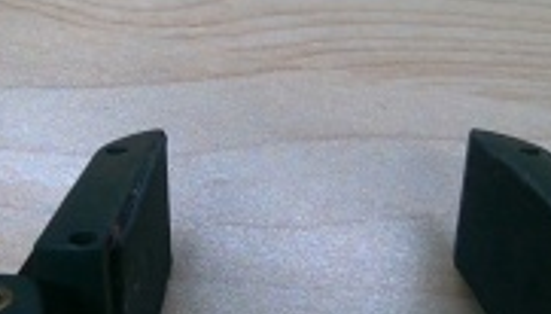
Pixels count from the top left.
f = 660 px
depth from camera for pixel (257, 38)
0.134 m
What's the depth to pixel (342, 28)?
0.135 m
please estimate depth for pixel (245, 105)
0.126 m
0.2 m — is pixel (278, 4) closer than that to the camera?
yes
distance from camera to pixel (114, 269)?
0.069 m
